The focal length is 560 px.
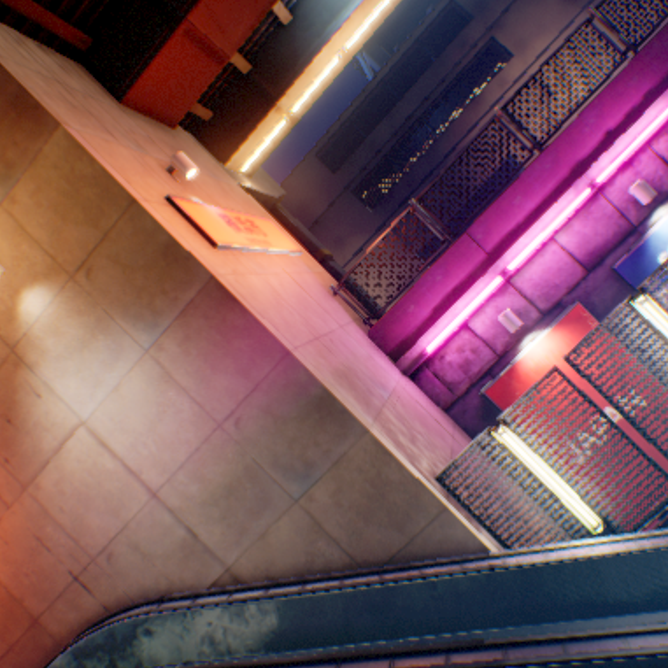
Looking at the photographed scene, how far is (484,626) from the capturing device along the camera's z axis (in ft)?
23.2

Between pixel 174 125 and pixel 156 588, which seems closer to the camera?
pixel 156 588

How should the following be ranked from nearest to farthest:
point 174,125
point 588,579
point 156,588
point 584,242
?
1. point 588,579
2. point 156,588
3. point 584,242
4. point 174,125

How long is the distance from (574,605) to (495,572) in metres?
1.04

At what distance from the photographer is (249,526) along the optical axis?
8239 millimetres

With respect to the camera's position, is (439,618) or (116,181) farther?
(116,181)

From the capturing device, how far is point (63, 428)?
8.76 m

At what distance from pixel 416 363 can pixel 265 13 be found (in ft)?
28.2

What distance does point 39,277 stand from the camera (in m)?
8.56

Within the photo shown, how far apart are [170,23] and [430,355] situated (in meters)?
8.35

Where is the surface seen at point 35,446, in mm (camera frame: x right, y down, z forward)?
(-4422, 1684, 8914)

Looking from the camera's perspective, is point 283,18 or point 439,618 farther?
point 283,18

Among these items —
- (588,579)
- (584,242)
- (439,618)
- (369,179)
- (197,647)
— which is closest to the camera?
(588,579)

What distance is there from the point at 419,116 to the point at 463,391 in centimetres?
2372

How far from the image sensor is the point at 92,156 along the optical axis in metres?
8.14

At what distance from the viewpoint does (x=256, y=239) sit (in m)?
10.9

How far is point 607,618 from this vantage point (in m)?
6.67

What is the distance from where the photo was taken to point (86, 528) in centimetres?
888

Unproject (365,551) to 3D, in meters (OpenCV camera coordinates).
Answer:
(0.48, 3.04, 7.87)

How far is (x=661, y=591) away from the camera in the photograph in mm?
6488

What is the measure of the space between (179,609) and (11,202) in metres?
6.26

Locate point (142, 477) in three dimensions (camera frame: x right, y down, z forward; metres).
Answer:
(-2.75, 2.11, 8.55)

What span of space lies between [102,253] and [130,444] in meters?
2.79
